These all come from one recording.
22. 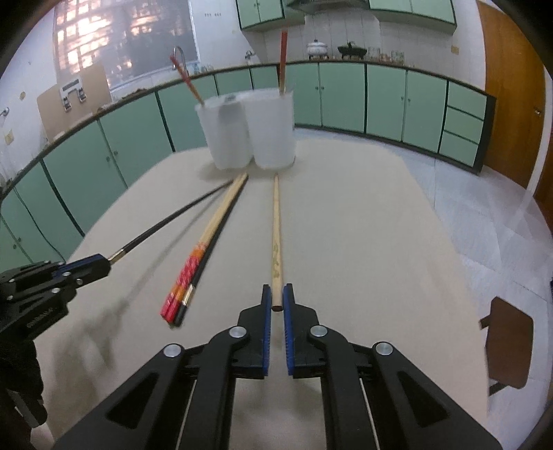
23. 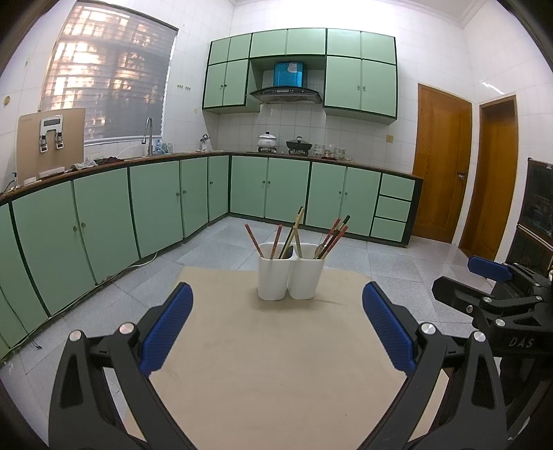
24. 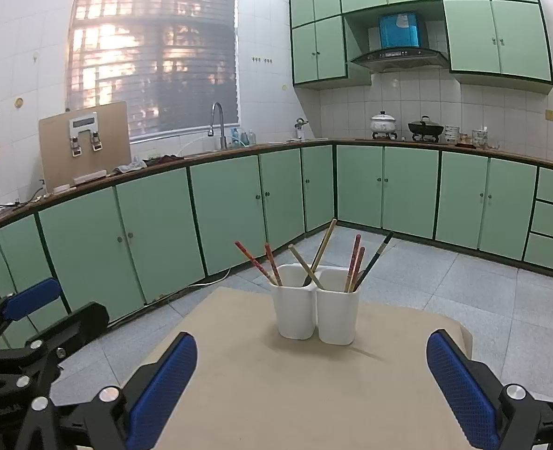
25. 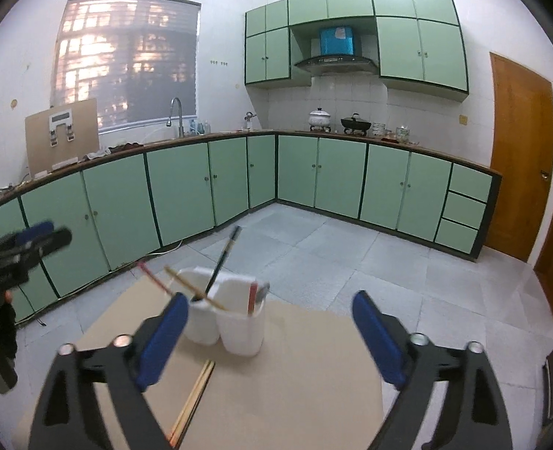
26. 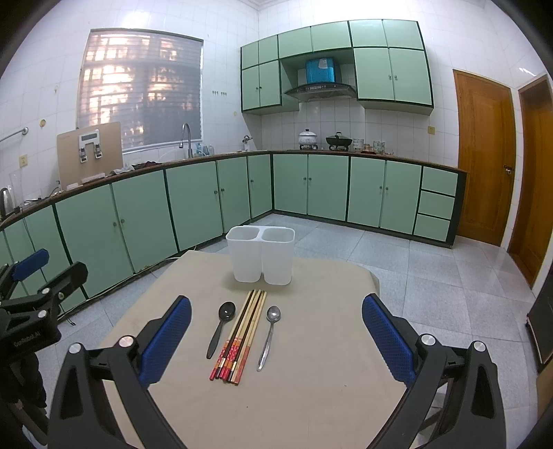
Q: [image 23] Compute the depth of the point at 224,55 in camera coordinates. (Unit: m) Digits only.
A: 2.027
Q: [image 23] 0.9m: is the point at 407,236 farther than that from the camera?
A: yes
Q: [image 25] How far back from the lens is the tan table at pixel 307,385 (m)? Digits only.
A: 0.283
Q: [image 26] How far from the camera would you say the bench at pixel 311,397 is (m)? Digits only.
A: 0.235
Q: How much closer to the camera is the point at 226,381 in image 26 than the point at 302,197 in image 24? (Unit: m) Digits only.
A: 1.981
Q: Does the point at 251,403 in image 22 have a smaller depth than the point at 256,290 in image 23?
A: yes
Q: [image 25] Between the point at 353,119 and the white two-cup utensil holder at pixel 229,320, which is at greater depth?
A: point at 353,119
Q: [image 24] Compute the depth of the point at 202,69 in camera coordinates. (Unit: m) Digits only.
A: 2.004
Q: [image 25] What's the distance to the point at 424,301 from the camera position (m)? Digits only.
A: 1.084
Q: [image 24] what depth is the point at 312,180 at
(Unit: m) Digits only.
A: 2.304
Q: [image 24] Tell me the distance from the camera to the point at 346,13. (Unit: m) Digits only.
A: 2.018
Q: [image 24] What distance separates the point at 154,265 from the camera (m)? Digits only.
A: 1.490
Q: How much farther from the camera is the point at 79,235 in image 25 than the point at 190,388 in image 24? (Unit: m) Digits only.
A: 0.567
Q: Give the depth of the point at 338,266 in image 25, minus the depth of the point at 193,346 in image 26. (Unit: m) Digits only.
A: 1.118
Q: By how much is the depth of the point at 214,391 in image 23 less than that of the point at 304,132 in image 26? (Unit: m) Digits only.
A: 2.065
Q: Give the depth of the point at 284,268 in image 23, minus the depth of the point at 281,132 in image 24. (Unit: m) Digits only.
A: -2.268
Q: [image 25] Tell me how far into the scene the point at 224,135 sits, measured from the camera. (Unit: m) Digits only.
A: 1.679
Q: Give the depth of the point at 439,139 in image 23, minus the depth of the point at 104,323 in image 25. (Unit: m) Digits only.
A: 1.622
